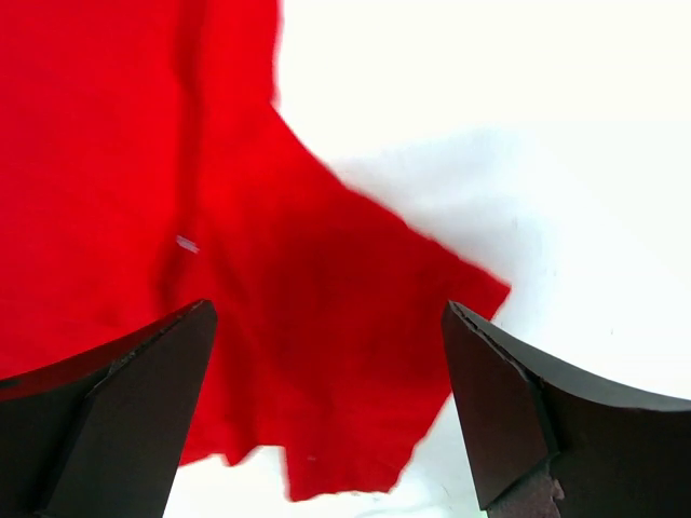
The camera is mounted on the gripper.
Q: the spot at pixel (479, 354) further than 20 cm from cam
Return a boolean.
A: False
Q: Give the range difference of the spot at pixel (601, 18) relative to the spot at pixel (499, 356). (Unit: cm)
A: 7.6 cm
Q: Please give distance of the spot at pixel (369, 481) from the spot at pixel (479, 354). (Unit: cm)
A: 18.5 cm
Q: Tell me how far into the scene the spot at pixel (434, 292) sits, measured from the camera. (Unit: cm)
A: 21.5 cm
